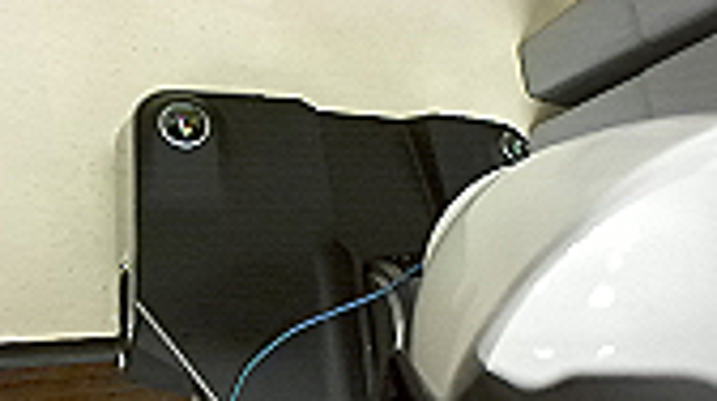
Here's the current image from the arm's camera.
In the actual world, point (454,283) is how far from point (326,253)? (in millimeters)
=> approximately 287 mm
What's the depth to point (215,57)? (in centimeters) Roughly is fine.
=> approximately 81 cm
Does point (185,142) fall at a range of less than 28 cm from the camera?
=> no
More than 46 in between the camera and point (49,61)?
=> no
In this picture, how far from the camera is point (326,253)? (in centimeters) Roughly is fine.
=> approximately 46 cm
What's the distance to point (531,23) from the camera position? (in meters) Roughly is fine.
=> approximately 1.18 m
